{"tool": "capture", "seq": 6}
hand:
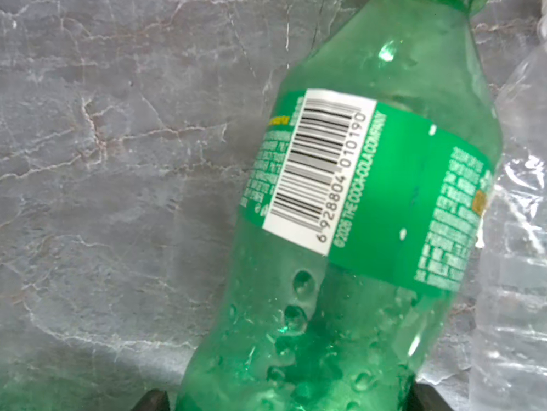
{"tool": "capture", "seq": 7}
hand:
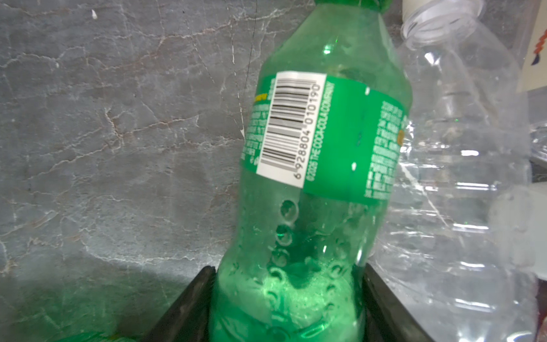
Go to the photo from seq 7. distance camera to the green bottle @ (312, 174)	6.2cm
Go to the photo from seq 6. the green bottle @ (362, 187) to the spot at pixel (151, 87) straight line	9.2cm
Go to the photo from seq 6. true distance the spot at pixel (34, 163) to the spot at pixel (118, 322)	6.0cm
